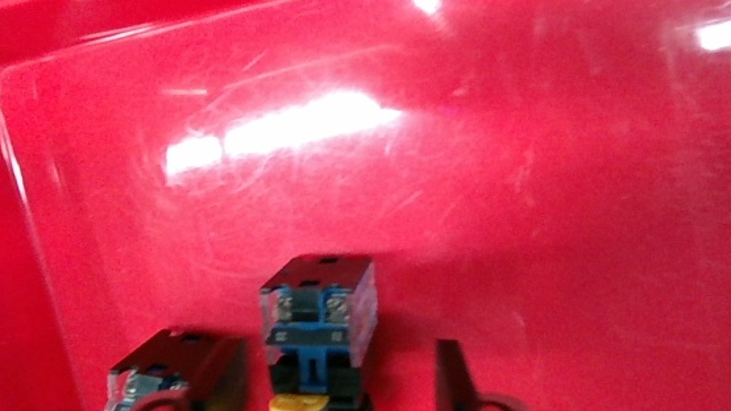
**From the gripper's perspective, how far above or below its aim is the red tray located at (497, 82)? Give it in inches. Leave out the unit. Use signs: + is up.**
3.8

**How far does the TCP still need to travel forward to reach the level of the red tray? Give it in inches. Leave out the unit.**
0.3

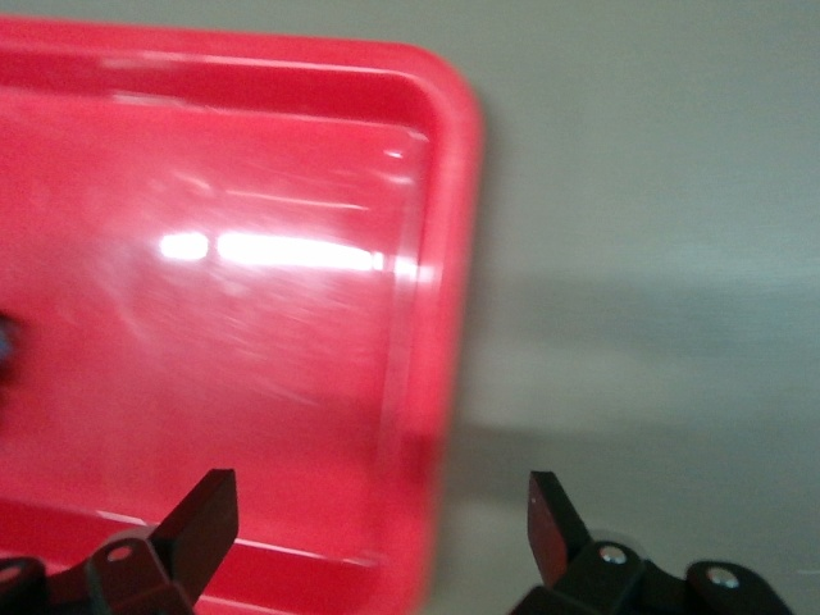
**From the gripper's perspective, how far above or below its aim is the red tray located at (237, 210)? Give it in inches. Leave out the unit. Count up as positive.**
4.1

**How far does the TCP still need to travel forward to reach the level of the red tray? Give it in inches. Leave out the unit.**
3.5

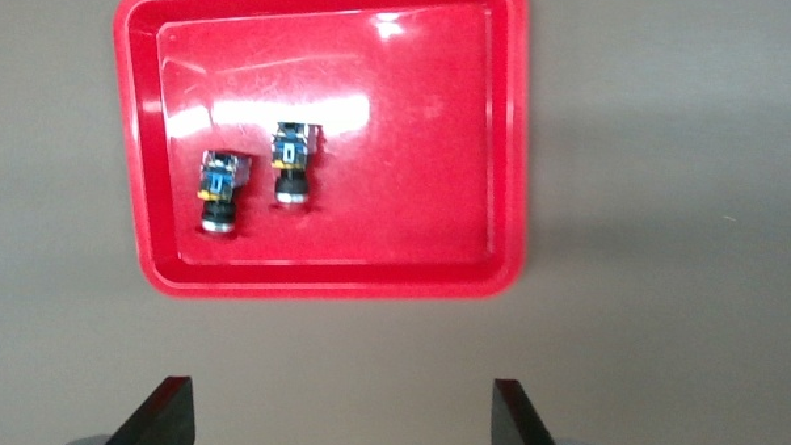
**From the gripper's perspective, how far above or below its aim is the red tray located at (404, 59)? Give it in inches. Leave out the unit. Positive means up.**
6.7

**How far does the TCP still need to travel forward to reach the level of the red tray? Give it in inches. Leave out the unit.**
10.9

